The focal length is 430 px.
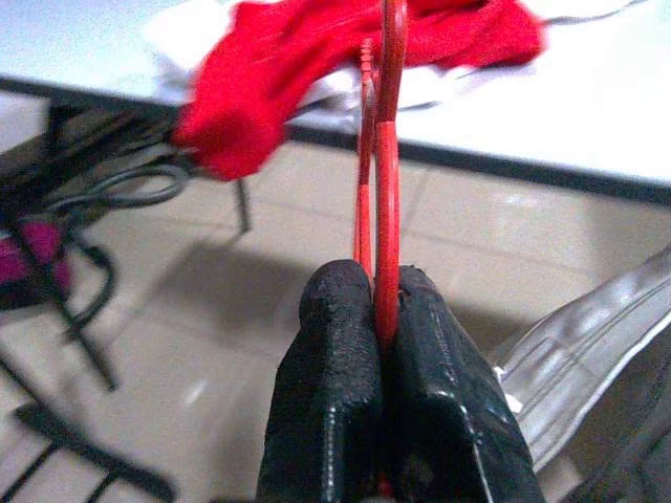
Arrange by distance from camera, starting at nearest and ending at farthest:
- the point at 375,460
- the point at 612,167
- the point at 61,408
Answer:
1. the point at 375,460
2. the point at 612,167
3. the point at 61,408

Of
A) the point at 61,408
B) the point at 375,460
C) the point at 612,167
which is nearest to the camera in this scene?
the point at 375,460

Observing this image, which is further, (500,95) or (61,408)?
(61,408)

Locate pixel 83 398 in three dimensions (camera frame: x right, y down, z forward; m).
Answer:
(-0.503, 0.286, 0.838)

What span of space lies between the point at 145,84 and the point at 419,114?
214 mm

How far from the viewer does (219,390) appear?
0.841 m

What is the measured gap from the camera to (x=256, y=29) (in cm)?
25.9

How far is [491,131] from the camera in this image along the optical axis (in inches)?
9.78

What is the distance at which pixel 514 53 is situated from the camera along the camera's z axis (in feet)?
1.030

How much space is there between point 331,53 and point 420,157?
0.265ft

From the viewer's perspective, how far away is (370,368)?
0.061m

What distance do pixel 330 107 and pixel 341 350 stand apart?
0.230 meters

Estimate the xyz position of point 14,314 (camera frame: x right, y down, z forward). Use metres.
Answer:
(-0.745, 0.138, 0.975)

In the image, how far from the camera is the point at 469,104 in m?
0.270

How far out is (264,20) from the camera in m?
0.261

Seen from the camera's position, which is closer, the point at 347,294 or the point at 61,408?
the point at 347,294

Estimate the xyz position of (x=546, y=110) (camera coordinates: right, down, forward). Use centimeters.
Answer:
(13.5, -9.3, 26.9)

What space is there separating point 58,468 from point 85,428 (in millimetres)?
74

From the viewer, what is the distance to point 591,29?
0.388 m

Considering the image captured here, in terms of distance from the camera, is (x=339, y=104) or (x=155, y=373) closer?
(x=339, y=104)

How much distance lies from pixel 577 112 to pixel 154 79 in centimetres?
30.7

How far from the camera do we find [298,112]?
263mm

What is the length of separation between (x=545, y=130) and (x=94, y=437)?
0.901 meters
